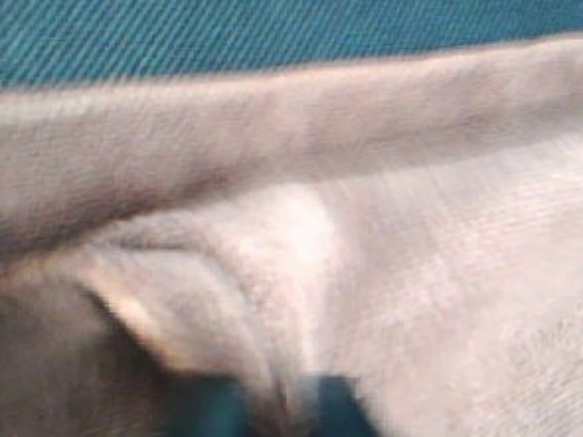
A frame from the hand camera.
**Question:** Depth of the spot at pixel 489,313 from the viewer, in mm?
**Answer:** 215

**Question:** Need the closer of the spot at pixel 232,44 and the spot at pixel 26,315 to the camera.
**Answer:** spot at pixel 26,315

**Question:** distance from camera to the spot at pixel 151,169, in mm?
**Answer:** 188

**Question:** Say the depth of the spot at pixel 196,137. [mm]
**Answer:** 195

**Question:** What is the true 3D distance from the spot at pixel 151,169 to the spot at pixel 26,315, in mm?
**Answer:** 42

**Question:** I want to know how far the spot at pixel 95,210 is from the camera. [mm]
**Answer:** 179

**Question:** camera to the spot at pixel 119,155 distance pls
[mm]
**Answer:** 185

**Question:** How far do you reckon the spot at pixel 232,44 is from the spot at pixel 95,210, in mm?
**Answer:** 53

